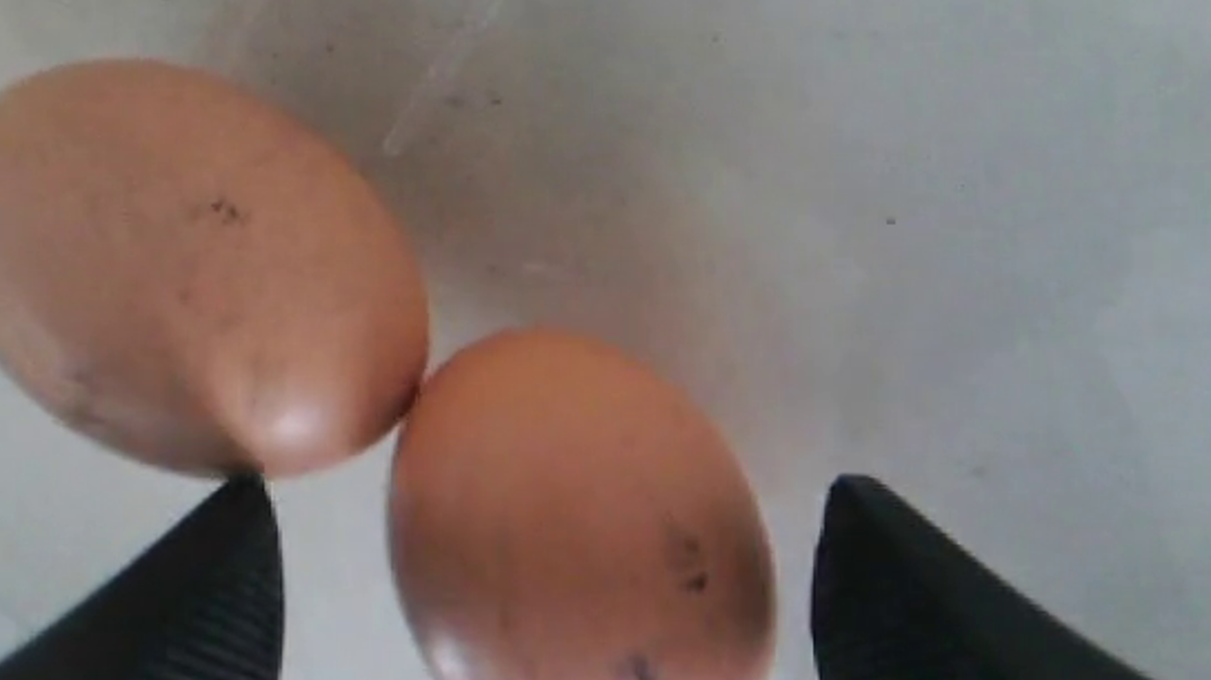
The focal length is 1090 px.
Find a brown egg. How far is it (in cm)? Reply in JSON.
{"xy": [176, 267], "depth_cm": 11.1}
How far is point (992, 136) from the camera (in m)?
0.122
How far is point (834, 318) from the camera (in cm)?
13.7
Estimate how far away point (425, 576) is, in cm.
11.9
